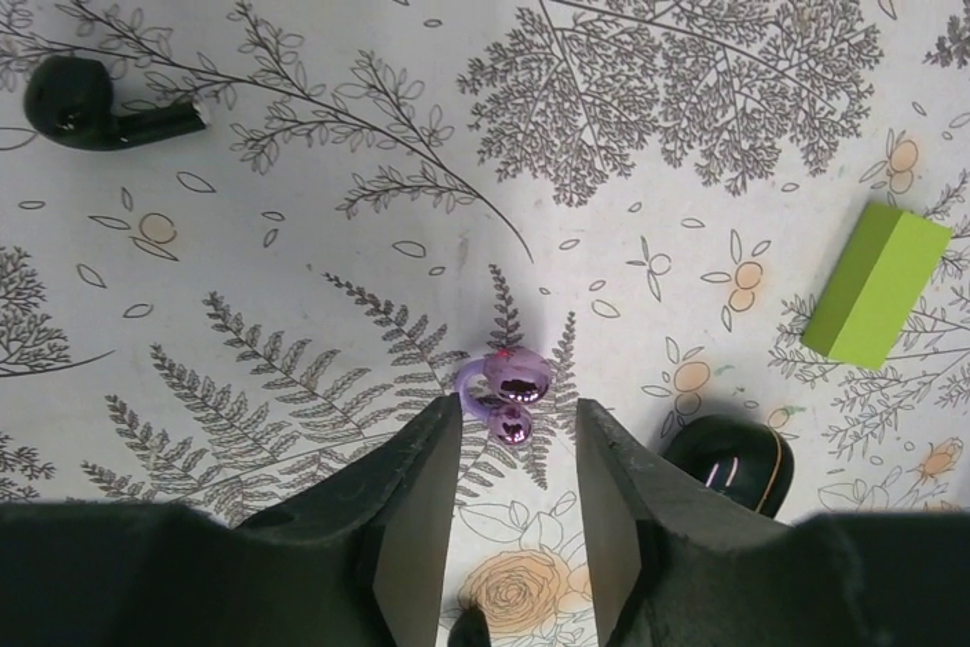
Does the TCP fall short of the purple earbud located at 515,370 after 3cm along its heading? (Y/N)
N
